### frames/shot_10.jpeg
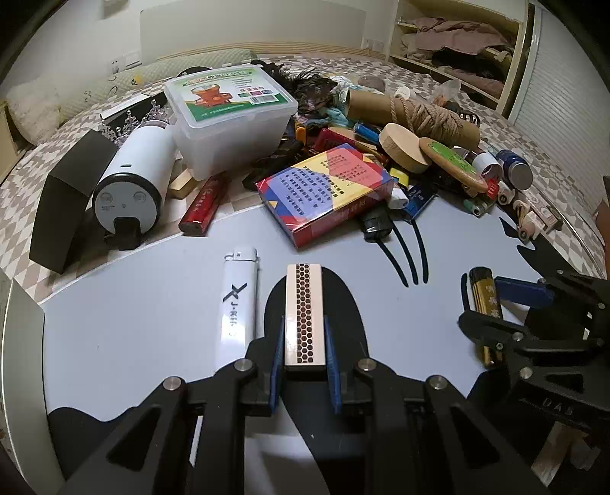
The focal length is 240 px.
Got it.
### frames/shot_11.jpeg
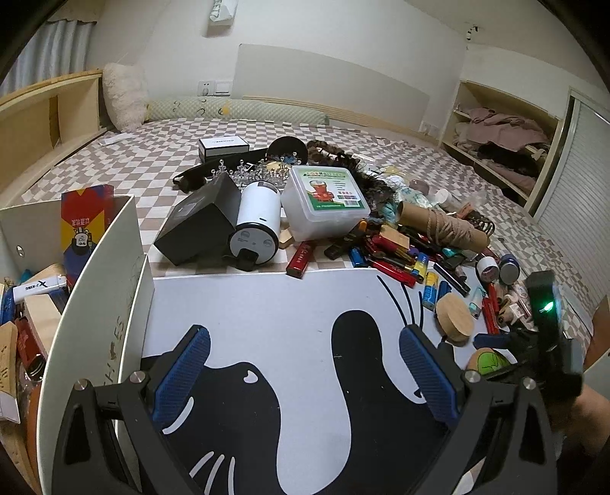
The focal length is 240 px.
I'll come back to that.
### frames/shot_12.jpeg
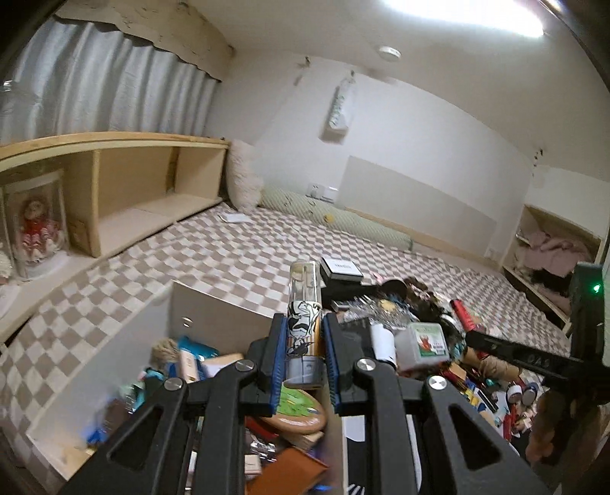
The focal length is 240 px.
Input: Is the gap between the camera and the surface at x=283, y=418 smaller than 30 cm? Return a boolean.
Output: true
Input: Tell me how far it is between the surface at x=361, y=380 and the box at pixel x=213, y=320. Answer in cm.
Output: 29.9
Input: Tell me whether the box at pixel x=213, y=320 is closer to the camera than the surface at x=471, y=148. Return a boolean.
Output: true
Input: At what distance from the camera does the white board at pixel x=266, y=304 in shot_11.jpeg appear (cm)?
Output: 24.8
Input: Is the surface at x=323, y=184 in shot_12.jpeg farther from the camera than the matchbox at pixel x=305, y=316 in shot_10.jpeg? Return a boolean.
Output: true
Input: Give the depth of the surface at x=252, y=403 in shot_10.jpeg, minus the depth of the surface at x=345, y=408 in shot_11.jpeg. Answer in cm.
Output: -11.1
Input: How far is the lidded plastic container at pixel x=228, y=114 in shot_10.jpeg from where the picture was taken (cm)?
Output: 14.2
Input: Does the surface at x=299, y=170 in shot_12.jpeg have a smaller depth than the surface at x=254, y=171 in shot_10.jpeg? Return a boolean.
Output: false
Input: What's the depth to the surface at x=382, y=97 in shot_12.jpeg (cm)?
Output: 102.4
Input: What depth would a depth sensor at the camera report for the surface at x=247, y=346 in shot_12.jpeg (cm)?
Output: 33.5
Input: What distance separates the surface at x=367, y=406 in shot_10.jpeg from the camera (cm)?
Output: 6.1
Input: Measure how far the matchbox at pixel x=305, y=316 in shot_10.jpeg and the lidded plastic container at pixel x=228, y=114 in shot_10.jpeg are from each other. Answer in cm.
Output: 14.9
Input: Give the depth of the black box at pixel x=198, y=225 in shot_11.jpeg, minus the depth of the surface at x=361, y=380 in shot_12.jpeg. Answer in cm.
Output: 16.4
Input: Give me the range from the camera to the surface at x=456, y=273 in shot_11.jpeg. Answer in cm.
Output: 35.0
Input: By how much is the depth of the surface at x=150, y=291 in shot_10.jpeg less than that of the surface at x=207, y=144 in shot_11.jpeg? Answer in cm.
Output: 35.5
